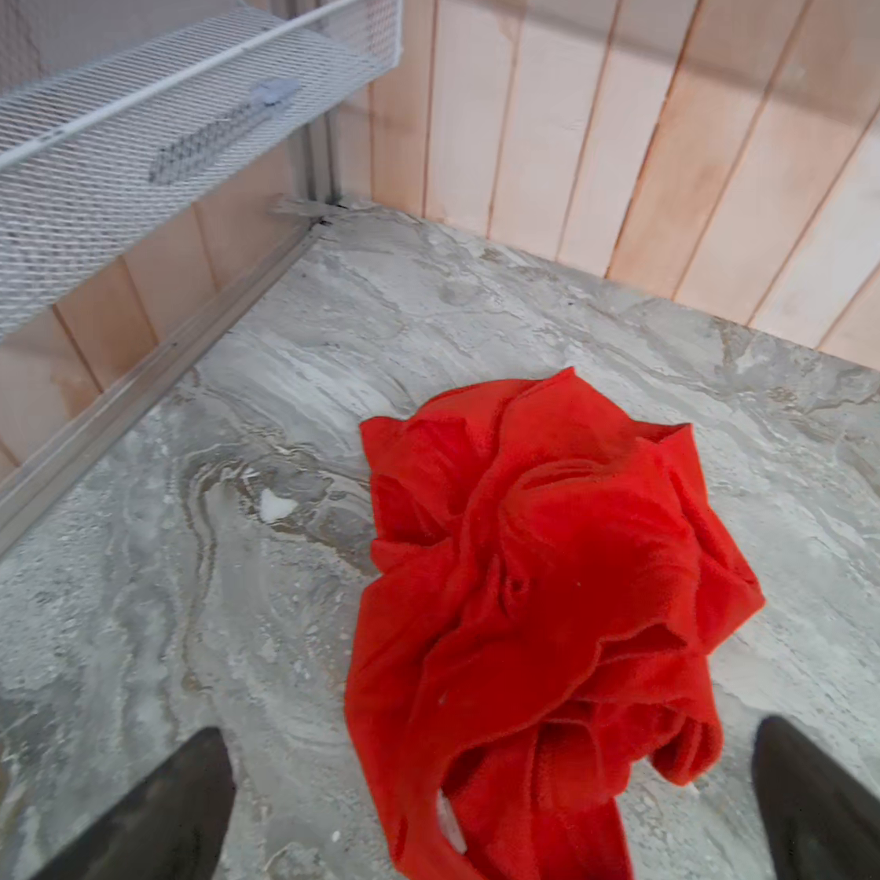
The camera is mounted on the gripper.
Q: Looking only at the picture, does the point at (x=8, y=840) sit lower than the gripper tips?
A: yep
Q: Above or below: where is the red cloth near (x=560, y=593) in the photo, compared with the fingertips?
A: above
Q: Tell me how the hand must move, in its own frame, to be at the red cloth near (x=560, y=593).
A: 3.1cm to the right, 6.0cm down, 10.8cm forward
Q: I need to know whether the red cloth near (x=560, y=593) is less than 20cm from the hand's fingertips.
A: yep
